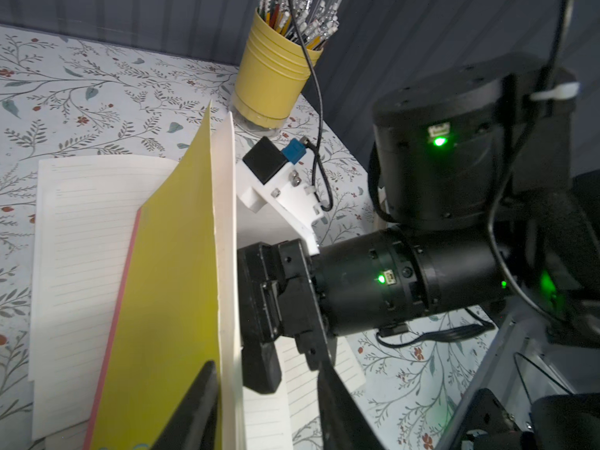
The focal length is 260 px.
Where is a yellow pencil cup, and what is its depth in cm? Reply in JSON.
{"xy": [273, 76], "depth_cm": 40.1}
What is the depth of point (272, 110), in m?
0.44
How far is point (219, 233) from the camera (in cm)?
13.3
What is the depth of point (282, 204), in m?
0.18
